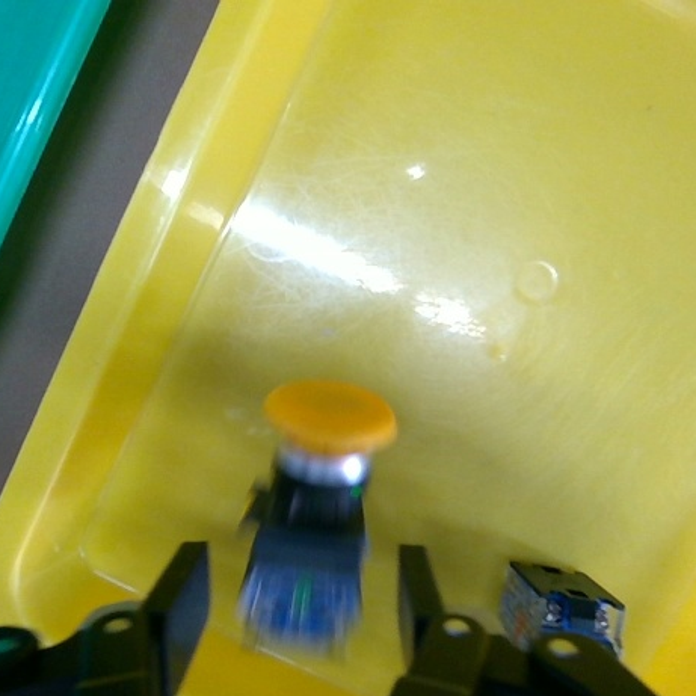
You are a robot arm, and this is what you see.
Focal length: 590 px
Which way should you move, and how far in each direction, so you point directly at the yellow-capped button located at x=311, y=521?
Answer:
Right: 0.0 inches and up: 0.5 inches
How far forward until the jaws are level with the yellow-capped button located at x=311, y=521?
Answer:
Around 0.4 inches
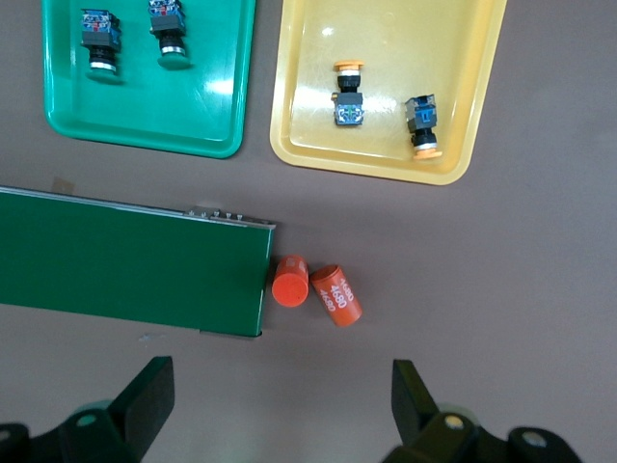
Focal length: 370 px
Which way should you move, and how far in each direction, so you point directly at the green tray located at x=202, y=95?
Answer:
Left: 5.1 inches and up: 8.0 inches
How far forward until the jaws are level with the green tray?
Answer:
Around 14.0 inches
